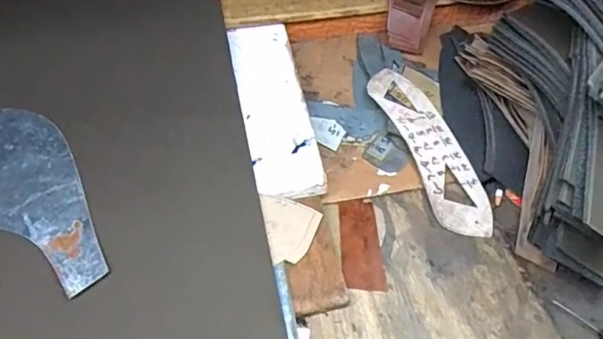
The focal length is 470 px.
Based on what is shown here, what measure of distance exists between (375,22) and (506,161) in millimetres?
328

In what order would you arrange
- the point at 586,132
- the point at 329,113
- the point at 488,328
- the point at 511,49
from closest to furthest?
the point at 586,132 → the point at 488,328 → the point at 511,49 → the point at 329,113

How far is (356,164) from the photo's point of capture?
25.17 inches

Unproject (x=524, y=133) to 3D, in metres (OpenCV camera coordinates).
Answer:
(0.304, -0.048, 0.643)

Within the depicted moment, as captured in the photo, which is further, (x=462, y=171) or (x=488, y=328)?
(x=462, y=171)

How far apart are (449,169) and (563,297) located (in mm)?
200

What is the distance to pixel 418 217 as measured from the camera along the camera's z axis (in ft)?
1.950

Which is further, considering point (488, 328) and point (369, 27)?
point (369, 27)

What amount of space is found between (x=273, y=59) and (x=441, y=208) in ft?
1.048

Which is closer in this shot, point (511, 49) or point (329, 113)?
point (511, 49)

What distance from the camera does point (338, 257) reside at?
0.543 metres

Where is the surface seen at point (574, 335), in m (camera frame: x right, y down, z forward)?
(0.300, 0.182, 0.518)

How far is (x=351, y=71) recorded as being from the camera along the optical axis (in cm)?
74.5

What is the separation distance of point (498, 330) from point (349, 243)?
18.4 cm

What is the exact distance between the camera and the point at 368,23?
79.9 centimetres

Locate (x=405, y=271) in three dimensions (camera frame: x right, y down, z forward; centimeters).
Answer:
(12.0, 11.8, 54.6)

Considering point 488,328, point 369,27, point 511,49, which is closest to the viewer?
point 488,328

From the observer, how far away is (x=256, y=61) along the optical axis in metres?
0.694

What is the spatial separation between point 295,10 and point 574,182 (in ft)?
1.545

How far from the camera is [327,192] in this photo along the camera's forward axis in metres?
0.608

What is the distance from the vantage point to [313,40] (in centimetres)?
78.7

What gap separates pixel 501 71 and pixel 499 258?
0.254 metres

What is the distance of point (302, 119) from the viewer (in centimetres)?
63.1
